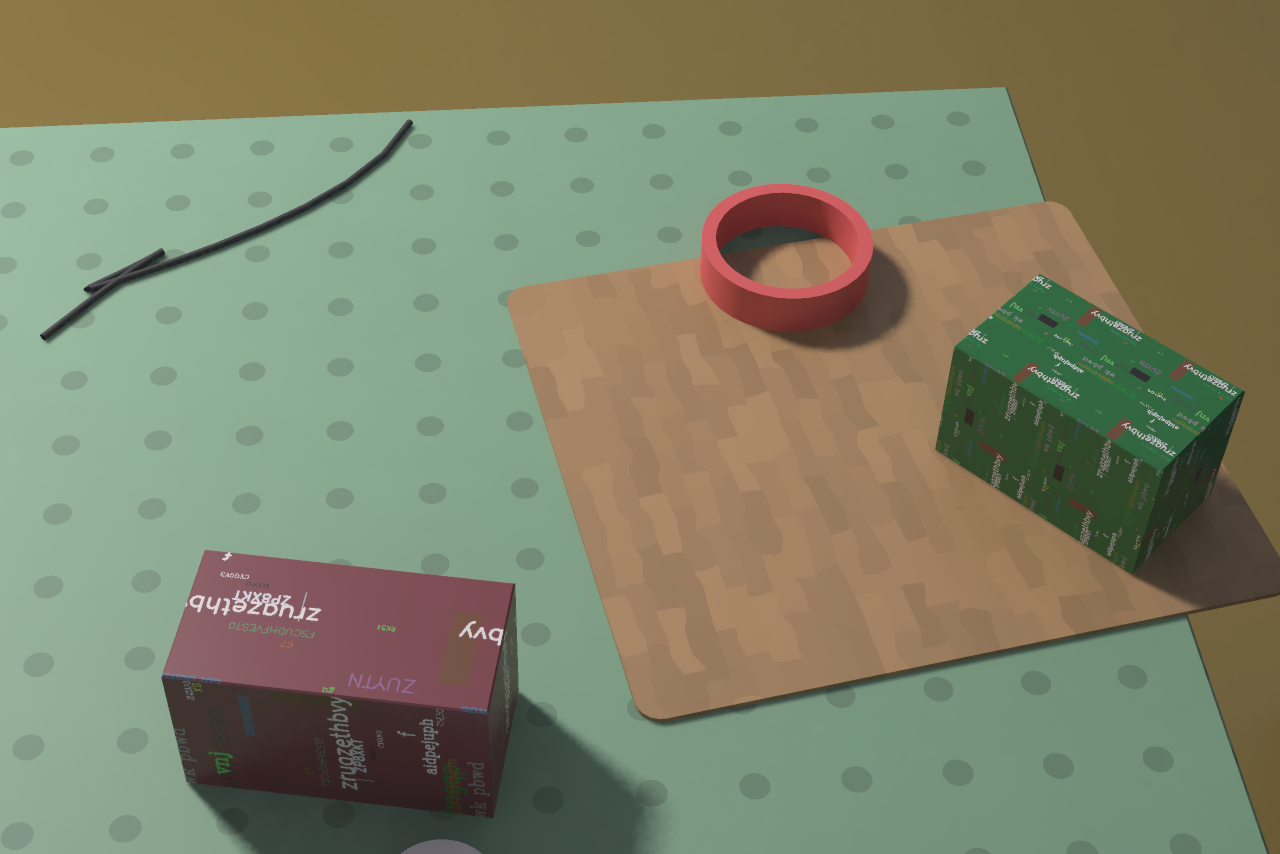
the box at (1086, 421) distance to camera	96 cm
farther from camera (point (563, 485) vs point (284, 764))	point (563, 485)
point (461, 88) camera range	234 cm
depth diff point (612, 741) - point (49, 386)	-14 cm
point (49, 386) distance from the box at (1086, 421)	51 cm
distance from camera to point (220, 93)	232 cm
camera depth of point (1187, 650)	97 cm
